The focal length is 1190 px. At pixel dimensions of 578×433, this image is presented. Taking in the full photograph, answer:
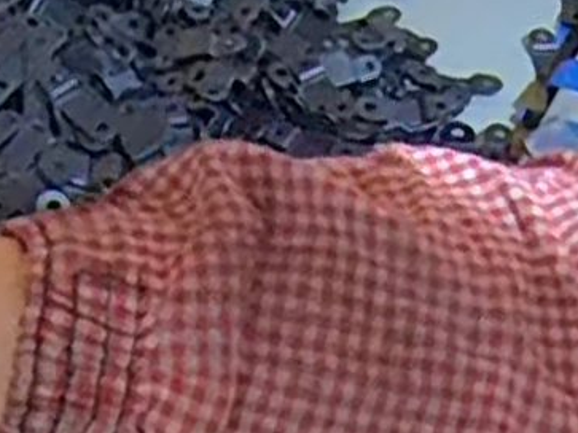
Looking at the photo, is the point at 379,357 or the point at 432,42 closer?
the point at 379,357

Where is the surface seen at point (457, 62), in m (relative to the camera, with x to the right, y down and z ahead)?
(0.063, -0.057, 0.437)

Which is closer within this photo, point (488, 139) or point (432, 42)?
point (488, 139)

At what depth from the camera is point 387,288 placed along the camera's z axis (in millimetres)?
258

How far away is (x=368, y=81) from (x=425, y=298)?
180 millimetres

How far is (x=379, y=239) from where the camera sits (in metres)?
0.26

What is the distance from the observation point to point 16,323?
0.786ft

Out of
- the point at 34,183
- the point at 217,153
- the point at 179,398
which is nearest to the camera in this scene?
the point at 179,398

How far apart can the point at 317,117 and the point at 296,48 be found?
0.113 ft

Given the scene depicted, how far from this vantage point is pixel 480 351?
0.836 ft

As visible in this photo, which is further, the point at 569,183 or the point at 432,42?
the point at 432,42

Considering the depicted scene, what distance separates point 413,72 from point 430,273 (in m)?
0.19

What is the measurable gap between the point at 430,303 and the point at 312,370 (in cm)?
2.9

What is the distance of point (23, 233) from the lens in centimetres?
25.7

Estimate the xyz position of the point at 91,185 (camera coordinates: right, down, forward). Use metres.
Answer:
(-0.063, -0.010, 0.390)

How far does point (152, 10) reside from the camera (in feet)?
1.45

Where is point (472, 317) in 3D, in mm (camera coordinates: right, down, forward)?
(39, 22, 253)

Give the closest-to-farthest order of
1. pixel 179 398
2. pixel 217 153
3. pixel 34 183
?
pixel 179 398 < pixel 217 153 < pixel 34 183

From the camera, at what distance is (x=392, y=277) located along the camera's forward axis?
25.6 cm

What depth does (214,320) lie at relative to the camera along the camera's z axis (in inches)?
9.52

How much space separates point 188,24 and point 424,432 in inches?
8.67

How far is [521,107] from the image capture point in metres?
0.42
